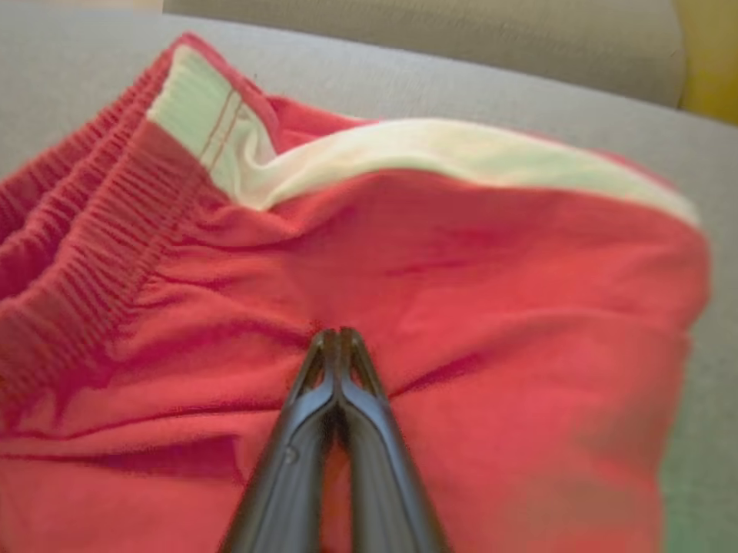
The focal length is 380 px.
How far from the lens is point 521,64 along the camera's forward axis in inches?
14.48

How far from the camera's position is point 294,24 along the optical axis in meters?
0.394

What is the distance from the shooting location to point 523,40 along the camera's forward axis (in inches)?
14.26

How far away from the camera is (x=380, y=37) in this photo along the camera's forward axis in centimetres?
38.3

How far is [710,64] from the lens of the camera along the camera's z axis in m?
0.366
